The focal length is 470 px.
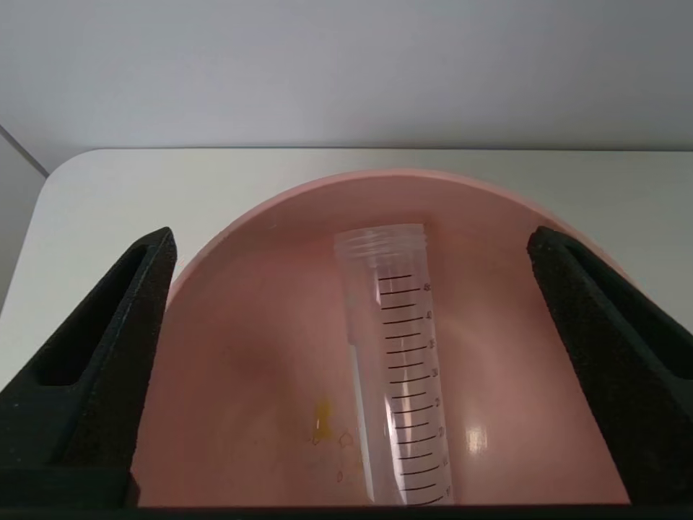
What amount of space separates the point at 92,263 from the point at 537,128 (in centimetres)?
22.3

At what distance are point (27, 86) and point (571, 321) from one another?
0.23 meters

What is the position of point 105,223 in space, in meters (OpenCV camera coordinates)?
(-0.119, -0.018, 0.222)

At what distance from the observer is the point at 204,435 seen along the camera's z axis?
149 mm

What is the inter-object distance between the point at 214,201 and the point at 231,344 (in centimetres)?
9.3

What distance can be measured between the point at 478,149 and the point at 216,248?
0.16 m

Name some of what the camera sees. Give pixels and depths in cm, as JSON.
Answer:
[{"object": "smooth pink bowl", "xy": [237, 362], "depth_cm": 16.4}]

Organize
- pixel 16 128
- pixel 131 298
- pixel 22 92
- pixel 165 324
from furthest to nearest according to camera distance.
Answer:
pixel 16 128 → pixel 22 92 → pixel 165 324 → pixel 131 298

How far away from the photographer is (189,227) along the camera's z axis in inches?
8.73

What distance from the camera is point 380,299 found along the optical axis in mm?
146

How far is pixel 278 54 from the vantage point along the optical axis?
18.4cm

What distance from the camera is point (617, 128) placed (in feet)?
0.76

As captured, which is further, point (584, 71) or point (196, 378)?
point (584, 71)

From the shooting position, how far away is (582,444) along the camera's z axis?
0.15 metres

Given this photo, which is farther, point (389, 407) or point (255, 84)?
point (255, 84)

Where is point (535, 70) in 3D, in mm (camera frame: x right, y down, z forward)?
(78, -78, 196)

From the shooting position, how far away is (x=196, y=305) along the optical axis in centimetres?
13.9

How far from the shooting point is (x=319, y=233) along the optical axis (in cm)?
15.8
